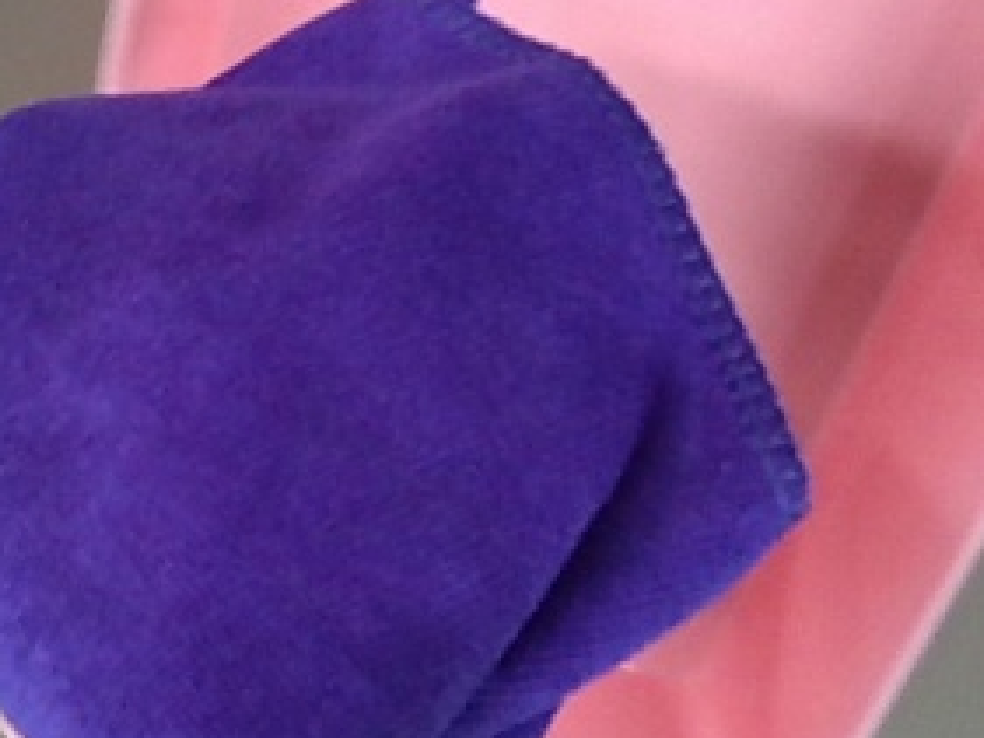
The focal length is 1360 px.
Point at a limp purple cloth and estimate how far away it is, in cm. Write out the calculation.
Location: (313, 400)
Opposite edges: (11, 717), (754, 355)
Apparent size = √((754 - 11)² + (717 - 355)²) = 826 px
Actual size ≈ 9.3 cm
Depth = focal length × actual size / apparent size = 1360 × 9.3 / 826 = 15.3 cm
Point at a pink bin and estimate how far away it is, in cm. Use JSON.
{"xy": [943, 15], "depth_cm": 37.8}
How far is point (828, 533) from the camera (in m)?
0.423
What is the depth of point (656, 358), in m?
0.157
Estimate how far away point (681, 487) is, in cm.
15.6
